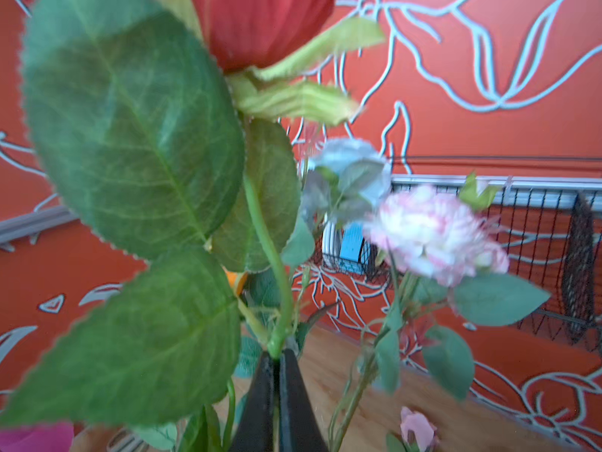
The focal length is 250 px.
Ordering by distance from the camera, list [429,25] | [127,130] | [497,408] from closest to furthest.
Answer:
[127,130], [429,25], [497,408]

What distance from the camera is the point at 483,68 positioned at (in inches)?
14.19

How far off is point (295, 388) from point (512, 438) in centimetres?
59.9

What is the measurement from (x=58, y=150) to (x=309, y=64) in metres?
0.067

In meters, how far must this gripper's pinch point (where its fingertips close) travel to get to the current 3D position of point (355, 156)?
0.146

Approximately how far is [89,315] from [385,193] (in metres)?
0.191

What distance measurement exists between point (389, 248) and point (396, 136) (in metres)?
0.343

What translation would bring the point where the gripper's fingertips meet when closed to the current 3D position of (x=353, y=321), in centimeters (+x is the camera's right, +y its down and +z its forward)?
(14.3, 18.4, 58.5)

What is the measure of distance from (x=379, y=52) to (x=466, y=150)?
0.656 ft

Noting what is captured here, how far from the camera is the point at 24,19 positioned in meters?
0.386

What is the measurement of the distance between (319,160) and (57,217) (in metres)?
0.556

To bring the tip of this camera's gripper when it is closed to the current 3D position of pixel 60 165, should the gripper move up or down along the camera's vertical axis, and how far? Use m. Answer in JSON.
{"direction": "up", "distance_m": 0.060}

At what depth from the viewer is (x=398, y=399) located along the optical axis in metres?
0.532

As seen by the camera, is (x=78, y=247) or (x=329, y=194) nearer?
(x=329, y=194)

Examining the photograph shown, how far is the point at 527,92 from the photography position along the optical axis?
347 millimetres

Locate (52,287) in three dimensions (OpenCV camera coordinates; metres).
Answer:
(-0.512, 0.118, 0.474)

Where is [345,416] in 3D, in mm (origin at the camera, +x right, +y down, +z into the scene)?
(29, 123, 182)

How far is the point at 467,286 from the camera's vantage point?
20.4 cm

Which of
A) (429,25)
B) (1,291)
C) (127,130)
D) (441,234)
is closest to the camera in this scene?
(127,130)

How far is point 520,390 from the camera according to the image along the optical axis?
49.3 centimetres

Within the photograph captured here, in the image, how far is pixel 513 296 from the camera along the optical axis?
0.636 ft

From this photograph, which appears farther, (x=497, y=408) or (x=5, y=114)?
(x=497, y=408)

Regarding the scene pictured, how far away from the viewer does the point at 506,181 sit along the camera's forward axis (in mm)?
371

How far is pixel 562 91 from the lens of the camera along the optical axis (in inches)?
13.00

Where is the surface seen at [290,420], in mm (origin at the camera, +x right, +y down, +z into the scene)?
(-3, 45, 64)

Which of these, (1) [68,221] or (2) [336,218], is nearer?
(2) [336,218]

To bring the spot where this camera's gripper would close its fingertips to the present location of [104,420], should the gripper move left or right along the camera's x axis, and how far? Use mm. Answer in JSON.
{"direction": "left", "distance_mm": 28}
